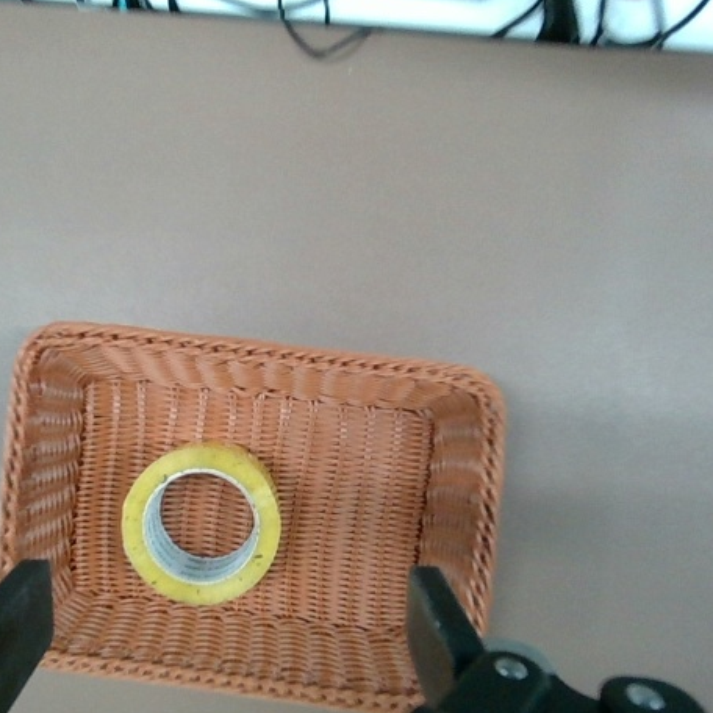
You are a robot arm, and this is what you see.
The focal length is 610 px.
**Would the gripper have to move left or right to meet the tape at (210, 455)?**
left

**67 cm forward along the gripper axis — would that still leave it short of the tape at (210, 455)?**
nope

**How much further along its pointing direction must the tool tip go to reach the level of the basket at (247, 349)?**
26 cm

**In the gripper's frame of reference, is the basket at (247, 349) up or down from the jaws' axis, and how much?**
5 cm up

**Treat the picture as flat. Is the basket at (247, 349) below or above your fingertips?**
above

